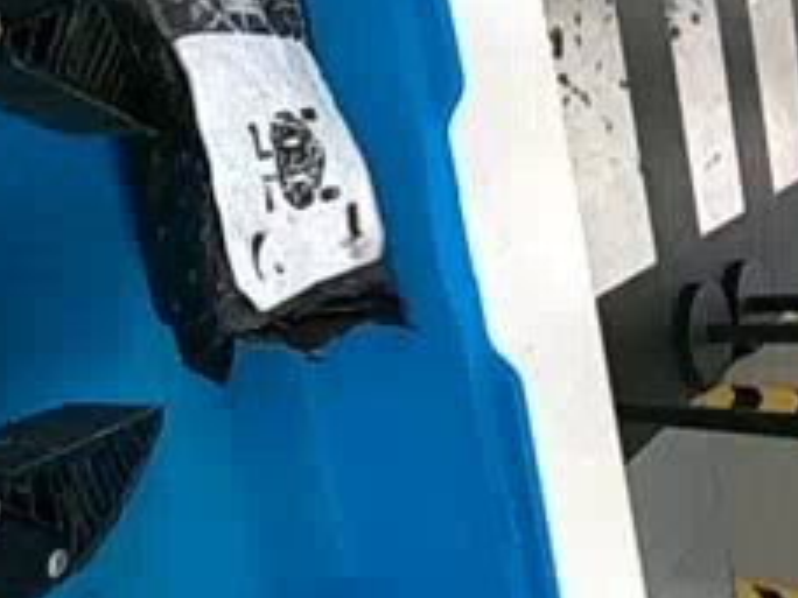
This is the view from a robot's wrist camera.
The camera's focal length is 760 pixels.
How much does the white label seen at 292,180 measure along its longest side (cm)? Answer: close to 7.0 cm
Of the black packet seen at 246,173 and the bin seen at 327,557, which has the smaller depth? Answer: The black packet is in front.
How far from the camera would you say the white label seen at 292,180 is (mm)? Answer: Around 210 mm.
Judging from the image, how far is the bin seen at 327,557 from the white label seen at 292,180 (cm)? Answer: The distance is about 14.2 cm.
